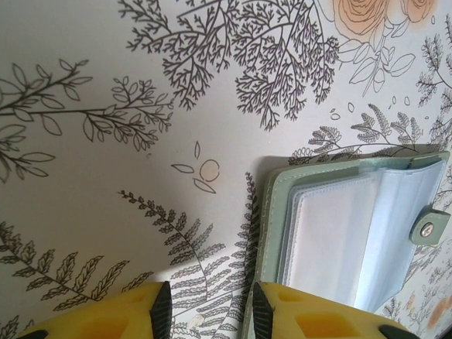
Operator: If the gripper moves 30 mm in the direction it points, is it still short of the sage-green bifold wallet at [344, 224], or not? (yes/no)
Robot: yes
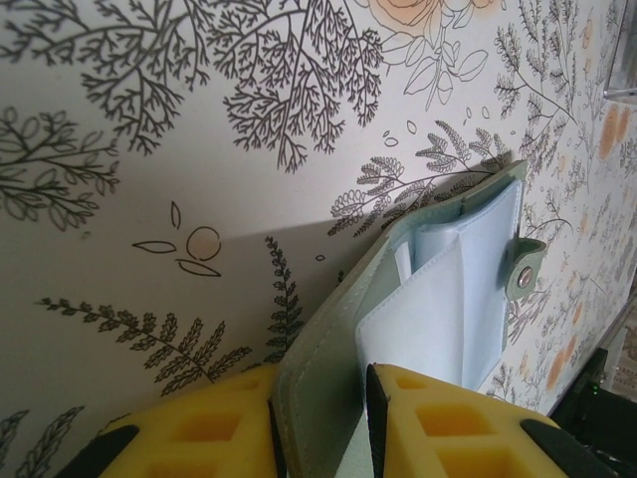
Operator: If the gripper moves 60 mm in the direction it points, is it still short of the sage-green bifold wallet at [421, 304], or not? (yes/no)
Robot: no
